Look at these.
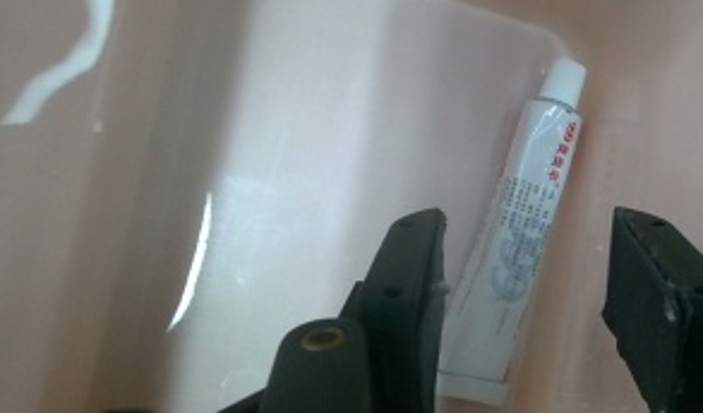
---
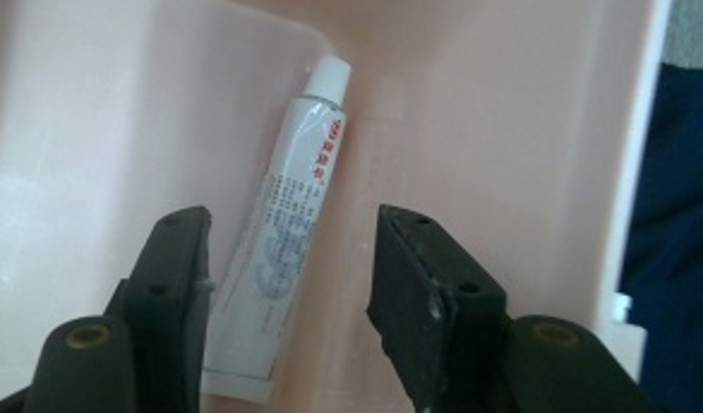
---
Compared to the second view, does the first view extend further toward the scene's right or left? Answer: left
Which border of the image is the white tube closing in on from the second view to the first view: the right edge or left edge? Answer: right edge
